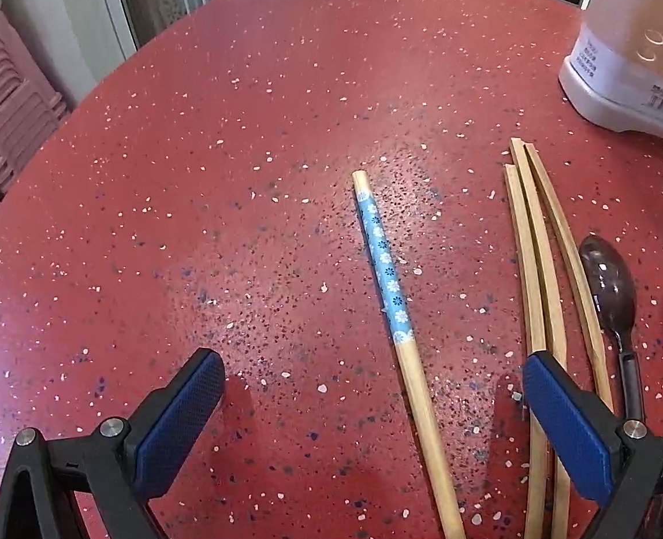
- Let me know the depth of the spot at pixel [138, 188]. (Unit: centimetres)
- 18.4 centimetres
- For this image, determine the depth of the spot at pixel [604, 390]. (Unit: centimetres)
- 10.5 centimetres
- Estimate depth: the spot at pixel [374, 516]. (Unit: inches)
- 3.9 inches
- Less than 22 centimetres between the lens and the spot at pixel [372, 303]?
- Yep
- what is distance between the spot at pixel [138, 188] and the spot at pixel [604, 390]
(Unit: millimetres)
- 255 millimetres
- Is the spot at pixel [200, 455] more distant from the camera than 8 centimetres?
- Yep
